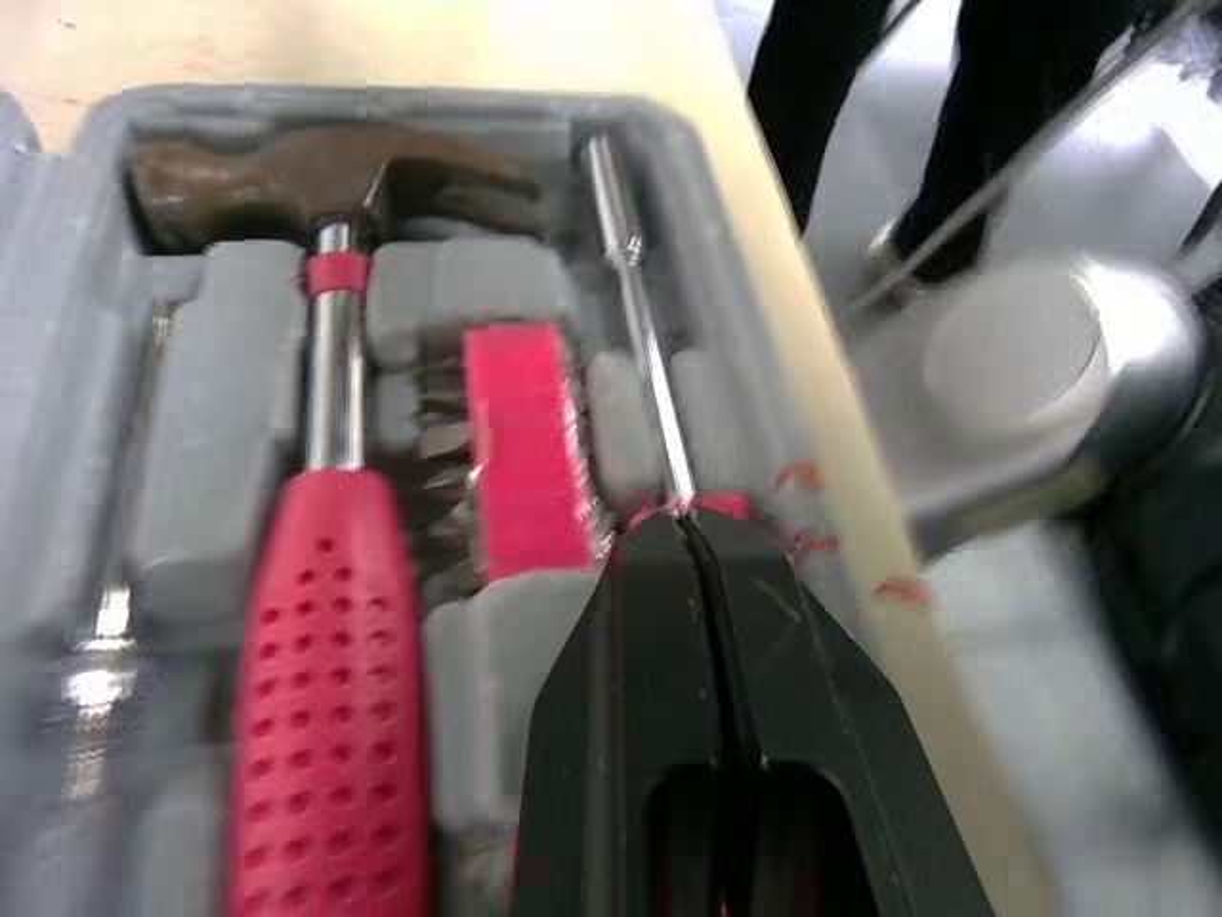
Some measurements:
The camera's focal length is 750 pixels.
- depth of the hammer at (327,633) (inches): 3.7
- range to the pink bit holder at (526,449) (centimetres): 11.2
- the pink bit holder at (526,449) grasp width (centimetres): 1.7
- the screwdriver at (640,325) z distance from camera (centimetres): 12.9
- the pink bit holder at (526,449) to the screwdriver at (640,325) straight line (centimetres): 3.3
